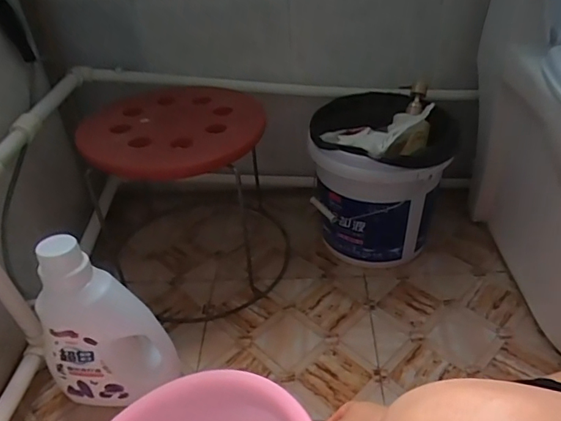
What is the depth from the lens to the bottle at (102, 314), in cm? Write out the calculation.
Edges: (42, 239), (134, 401)
True span across the view ~ 25.9 cm
Span in the image = sqrt((134 - 42)**2 + (401 - 239)**2) = 186 px
Focal length ~ 460 px
Depth = focal length * true span / span in the image = 460 * 25.9 / 186 = 64.1 cm
